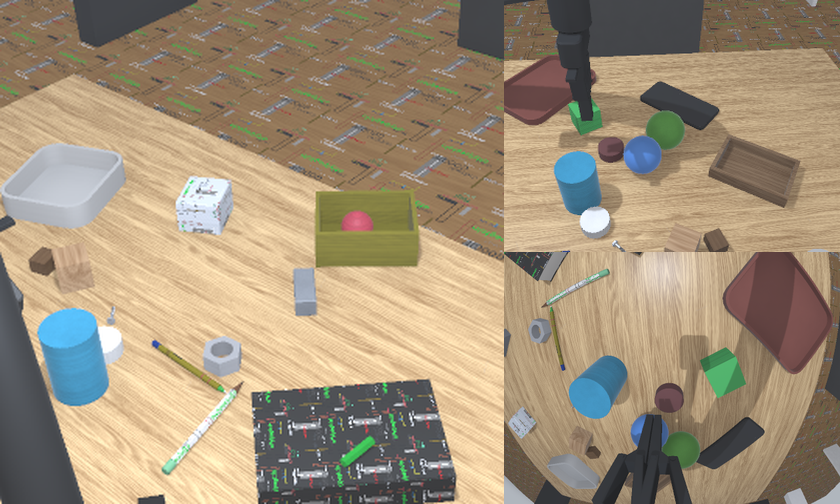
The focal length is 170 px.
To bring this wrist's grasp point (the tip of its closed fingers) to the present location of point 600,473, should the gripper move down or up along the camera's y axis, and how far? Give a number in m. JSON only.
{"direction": "down", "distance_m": 0.232}

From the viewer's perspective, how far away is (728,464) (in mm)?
373

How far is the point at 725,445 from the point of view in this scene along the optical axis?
328 millimetres

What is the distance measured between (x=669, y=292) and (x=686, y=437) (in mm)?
232

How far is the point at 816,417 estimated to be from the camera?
113.5cm

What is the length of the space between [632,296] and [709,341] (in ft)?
0.429

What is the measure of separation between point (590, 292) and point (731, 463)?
18.30 inches

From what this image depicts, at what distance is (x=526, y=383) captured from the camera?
281mm

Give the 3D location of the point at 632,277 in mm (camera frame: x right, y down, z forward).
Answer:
(-56, -142, 203)

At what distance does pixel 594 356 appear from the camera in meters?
0.255

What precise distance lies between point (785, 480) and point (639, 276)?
260.9 centimetres

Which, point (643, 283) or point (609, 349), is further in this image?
point (609, 349)

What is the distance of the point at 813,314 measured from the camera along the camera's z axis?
0.683ft

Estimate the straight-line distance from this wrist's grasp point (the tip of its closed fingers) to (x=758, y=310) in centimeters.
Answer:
21.3

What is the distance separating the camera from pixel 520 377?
27.5cm

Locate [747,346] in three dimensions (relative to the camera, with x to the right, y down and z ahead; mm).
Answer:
(118, -50, 244)

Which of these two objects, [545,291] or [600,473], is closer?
[545,291]

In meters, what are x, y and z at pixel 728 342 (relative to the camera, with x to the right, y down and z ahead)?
(0.086, -0.054, 0.242)

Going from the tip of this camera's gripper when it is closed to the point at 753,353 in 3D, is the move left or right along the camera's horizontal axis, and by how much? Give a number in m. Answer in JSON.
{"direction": "right", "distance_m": 0.150}

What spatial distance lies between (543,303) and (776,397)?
464mm

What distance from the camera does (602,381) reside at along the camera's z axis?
18.8cm

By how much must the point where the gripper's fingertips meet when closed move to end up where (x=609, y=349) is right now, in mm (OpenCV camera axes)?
(-79, -92, 72)

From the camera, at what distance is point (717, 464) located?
35.8cm

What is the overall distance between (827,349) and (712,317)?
1.282 meters
